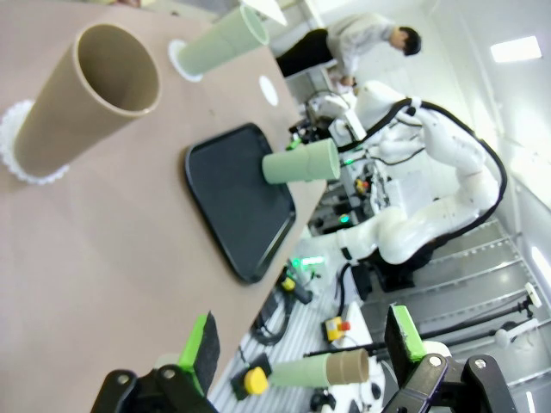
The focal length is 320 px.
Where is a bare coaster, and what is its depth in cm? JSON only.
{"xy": [269, 89], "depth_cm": 92.1}
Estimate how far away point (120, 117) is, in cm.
19.5
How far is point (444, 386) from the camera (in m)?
0.094
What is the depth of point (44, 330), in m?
0.223
